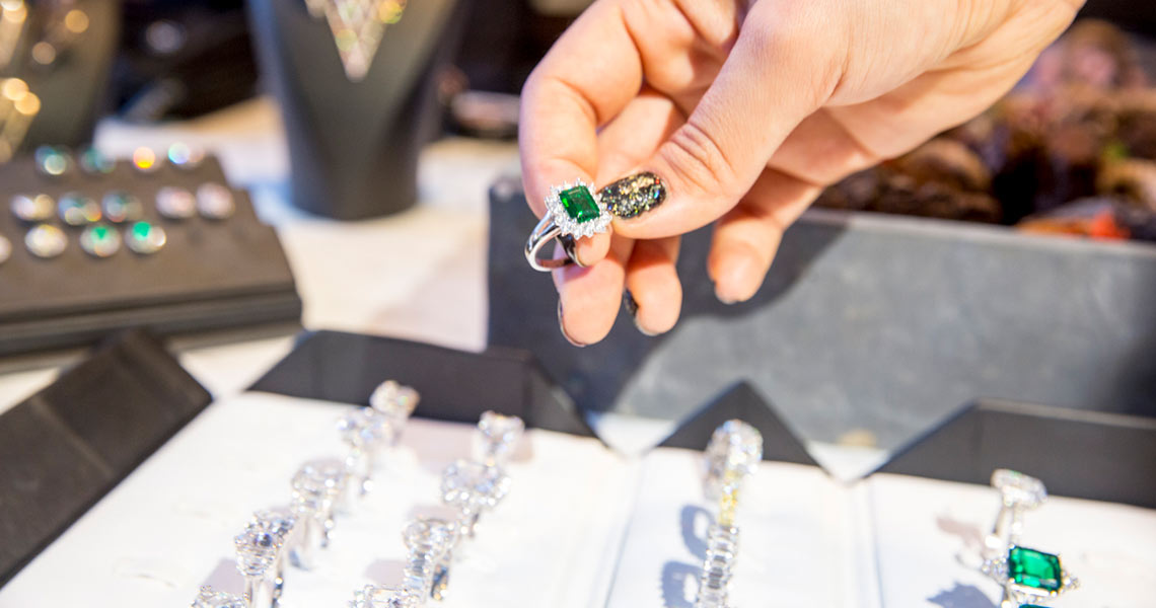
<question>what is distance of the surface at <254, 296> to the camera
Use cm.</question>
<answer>40.1</answer>
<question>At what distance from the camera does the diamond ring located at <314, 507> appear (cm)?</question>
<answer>28.5</answer>
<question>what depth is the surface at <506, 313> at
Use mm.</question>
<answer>380</answer>
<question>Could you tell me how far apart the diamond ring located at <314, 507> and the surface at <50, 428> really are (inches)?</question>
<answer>3.0</answer>
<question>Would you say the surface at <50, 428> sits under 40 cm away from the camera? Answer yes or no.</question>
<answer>Yes.</answer>
